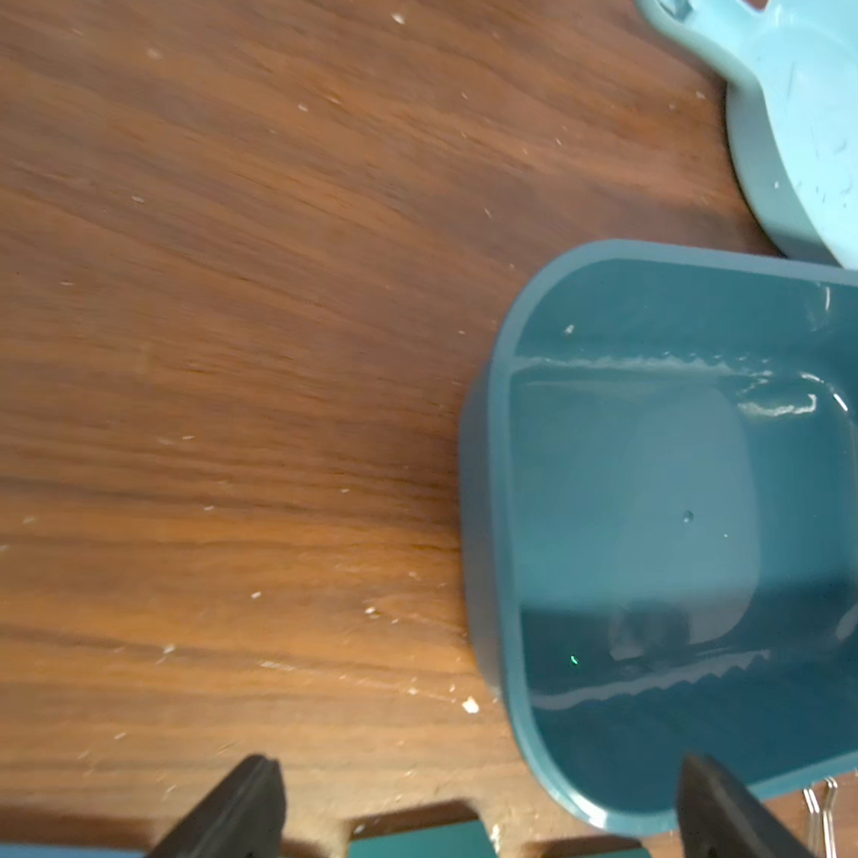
Operator: need to line up on the dustpan at column 810, row 60, how much each way
Give it in centimeters.
Robot: right: 18, up: 14
Operator: How far do the arm's fingertips sit from the dark teal storage box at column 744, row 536, in centimeters? Digits only.
Robot: 20
Operator: From the fingertips, how far forward (along the gripper axis) is the dustpan at column 810, row 60, in centimeters? Digits only.
Robot: 27
